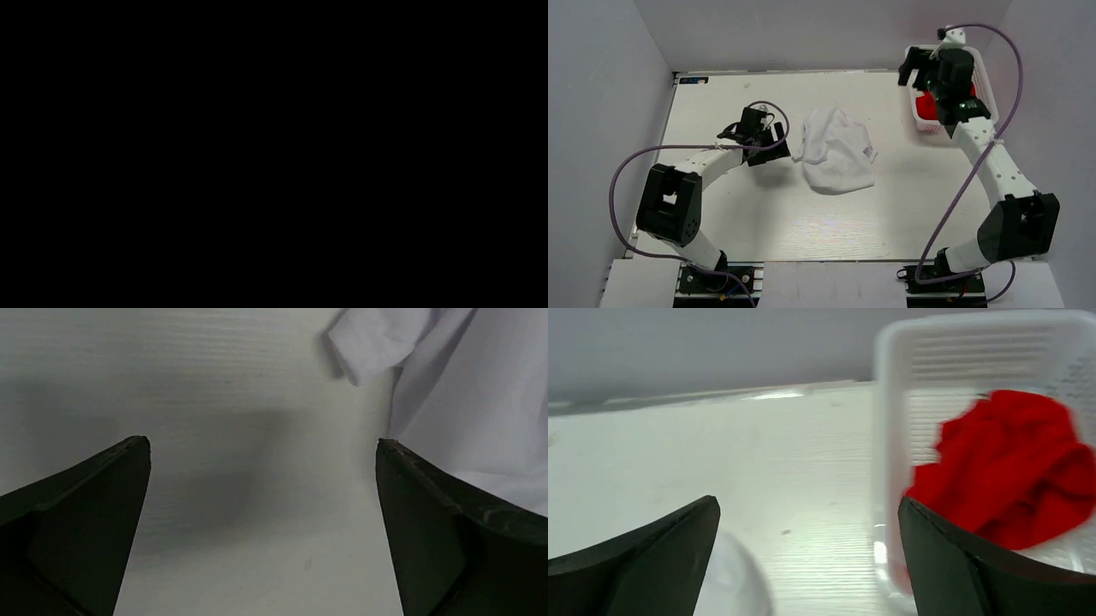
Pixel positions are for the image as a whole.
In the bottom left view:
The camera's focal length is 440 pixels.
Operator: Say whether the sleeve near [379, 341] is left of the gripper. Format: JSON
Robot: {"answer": false}
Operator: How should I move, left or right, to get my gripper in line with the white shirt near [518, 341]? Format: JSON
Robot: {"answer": "right"}
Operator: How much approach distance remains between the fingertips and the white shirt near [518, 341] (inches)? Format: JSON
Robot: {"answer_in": 1.5}
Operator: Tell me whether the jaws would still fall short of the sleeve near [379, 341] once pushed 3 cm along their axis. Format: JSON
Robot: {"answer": true}
